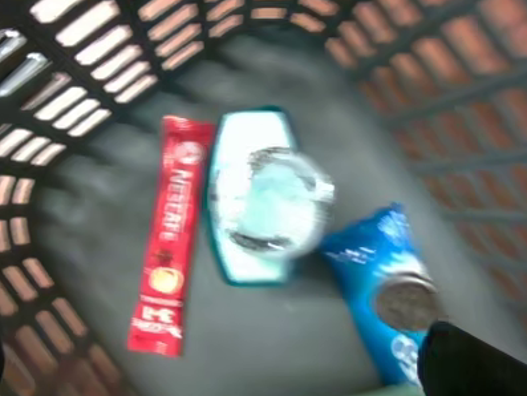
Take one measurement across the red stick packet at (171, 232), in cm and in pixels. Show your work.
Real size ≈ 15.6 cm
Edge pixels: (153, 352), (190, 120)
Size in the image = sqrt((190 - 153)^2 + (352 - 120)^2) = 235 px
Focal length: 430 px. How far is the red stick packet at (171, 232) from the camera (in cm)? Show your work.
Depth = focal length * real size / size in the image = 430 * 15.6 / 235 = 28.5 cm
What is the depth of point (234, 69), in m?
0.29
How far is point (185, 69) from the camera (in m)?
0.28
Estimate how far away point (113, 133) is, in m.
0.28
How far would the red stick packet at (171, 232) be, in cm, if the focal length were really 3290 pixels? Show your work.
Depth = focal length * real size / size in the image = 3290 * 15.6 / 235 = 218.4 cm
